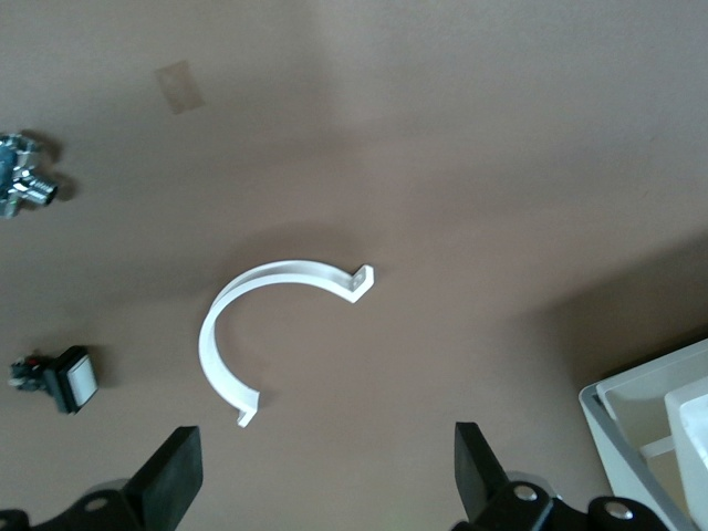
- Camera-wise, point 512,470 or point 253,230, which is closer?
= point 253,230
- Figure out whether point 47,472 or the white C-shaped clip at 227,295 is nearer the camera.
= white C-shaped clip at 227,295
- Which is further off, point 299,111 or point 545,354?
= point 545,354
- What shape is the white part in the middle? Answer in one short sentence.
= It is curved like a letter C.
- From this vantage point, how far off is the spot at 62,378, in m?
= 0.353
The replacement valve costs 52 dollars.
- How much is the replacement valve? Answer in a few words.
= 52 dollars
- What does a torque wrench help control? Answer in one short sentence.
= It helps control how tightly a bolt or nut is turned.
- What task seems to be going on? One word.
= Sorting
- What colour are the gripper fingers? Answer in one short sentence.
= The gripper fingers are black.
